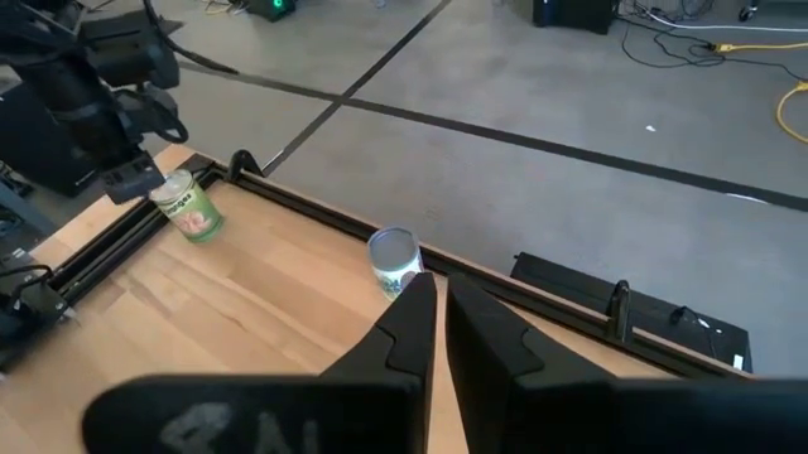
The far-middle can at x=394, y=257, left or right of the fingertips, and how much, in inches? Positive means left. +0.9
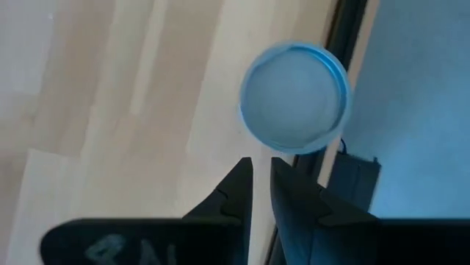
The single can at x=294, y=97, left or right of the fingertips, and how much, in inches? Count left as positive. -1.0
